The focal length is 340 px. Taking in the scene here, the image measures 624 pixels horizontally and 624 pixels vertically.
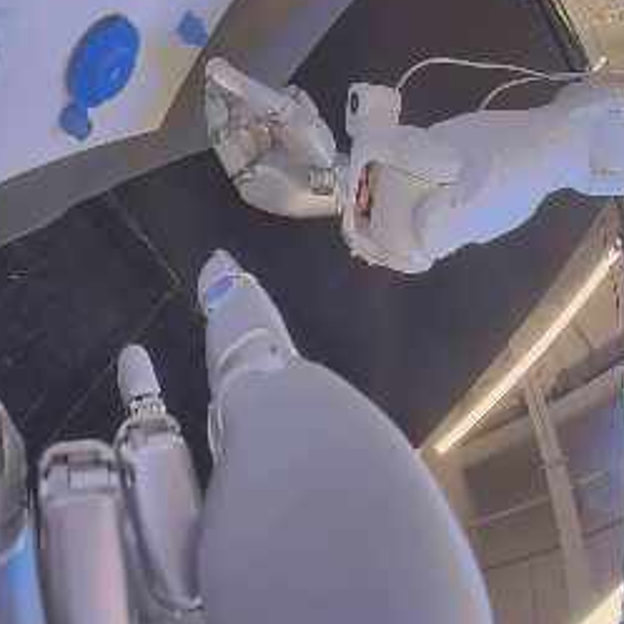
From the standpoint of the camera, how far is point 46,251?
25.25 inches

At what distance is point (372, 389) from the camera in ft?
3.835

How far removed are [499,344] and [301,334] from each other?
750 mm

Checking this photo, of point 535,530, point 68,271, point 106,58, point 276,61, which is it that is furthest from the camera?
point 535,530

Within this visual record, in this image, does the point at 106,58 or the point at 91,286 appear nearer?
the point at 106,58

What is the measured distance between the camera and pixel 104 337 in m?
0.726

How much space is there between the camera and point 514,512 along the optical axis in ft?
7.341

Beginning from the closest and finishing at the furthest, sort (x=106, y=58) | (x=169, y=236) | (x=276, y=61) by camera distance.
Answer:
(x=106, y=58) → (x=276, y=61) → (x=169, y=236)

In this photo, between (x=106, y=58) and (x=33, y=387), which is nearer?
(x=106, y=58)

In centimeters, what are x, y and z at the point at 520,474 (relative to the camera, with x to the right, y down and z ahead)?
(167.6, 90.4, 231.3)

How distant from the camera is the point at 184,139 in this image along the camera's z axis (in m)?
0.451

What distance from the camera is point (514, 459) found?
2.379 m

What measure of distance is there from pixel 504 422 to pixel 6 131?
3061 millimetres

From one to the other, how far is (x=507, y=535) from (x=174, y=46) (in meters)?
2.969

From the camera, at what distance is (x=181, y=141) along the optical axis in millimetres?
450

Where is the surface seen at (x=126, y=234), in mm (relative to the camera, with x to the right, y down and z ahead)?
(-499, -193, 849)

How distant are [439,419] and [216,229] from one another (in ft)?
3.168

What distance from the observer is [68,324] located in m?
0.659

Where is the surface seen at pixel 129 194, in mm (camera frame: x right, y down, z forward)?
(-500, -291, 866)

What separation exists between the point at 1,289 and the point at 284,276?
759 millimetres

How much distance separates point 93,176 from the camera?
293 millimetres

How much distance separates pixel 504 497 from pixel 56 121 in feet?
9.717
